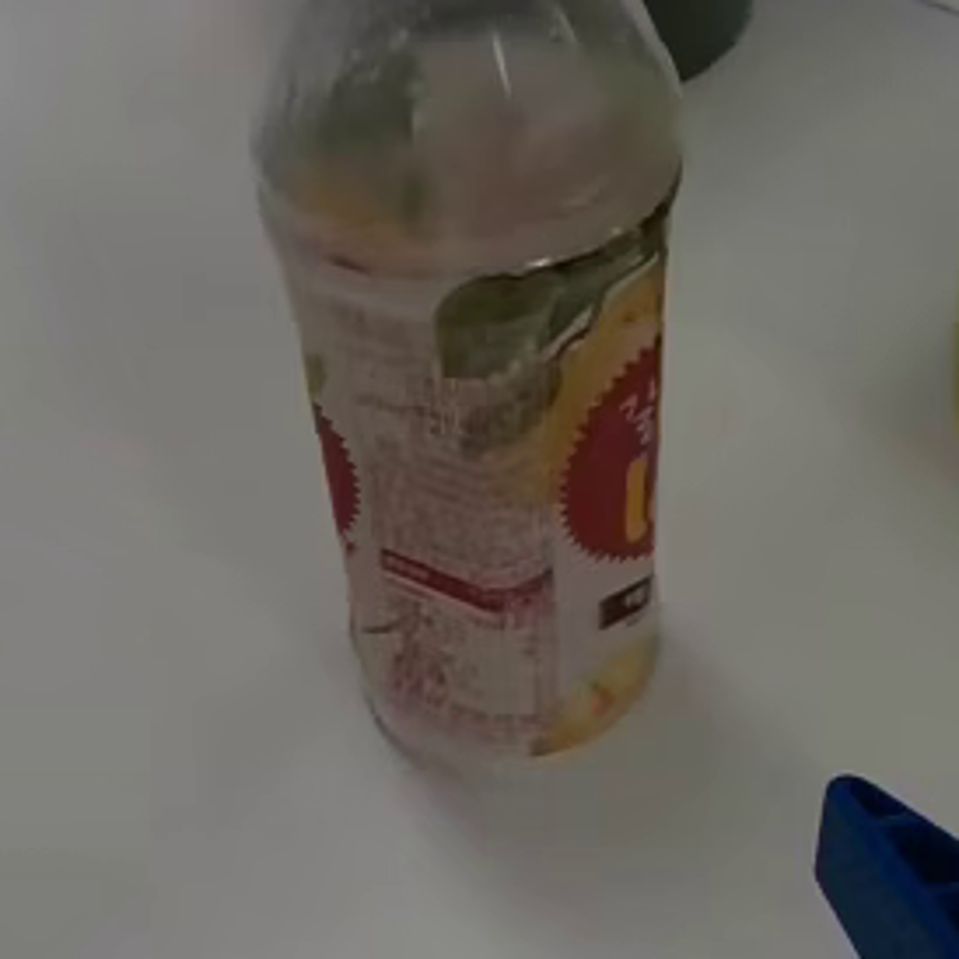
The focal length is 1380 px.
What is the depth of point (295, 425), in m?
0.390
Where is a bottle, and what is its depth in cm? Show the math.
Position in the image: (477, 239)
Edge pixels: (261, 206), (667, 226)
Apparent span = √((667 - 261)² + (226 - 206)²) = 406 px
True span ≈ 6.3 cm
Depth = focal length · true span / apparent span = 1380 · 6.3 / 406 = 21.4 cm
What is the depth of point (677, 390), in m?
0.378
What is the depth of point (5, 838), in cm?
30.9
